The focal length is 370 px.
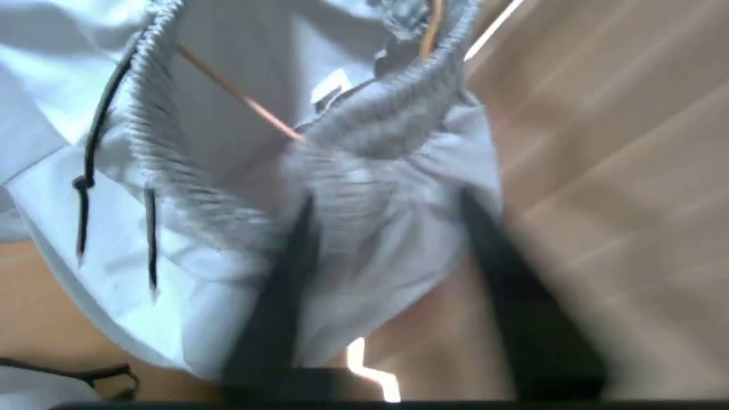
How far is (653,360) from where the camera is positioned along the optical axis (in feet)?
1.83

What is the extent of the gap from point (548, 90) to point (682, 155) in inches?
6.71

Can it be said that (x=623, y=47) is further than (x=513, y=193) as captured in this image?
No

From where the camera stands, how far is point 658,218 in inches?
18.51

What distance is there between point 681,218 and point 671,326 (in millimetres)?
175

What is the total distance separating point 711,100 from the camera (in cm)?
39.1

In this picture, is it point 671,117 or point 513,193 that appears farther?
point 513,193

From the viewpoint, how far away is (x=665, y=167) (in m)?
0.44

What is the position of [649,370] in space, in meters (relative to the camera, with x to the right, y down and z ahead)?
(0.448, 0.260, 0.568)

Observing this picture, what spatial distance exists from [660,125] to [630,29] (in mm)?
117

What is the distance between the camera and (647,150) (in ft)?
1.47

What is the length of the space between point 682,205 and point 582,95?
0.595 ft

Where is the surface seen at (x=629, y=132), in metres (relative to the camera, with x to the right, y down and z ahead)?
(0.329, -0.089, 0.451)

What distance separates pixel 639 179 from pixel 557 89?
15.5cm

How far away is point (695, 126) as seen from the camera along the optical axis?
0.41 metres

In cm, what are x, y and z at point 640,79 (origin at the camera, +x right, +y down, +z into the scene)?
(32.1, -14.5, 42.1)

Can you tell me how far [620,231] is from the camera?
0.51 metres

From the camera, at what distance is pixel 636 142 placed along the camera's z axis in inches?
17.75

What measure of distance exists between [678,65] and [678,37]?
2.9cm

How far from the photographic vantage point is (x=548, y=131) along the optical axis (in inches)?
20.15
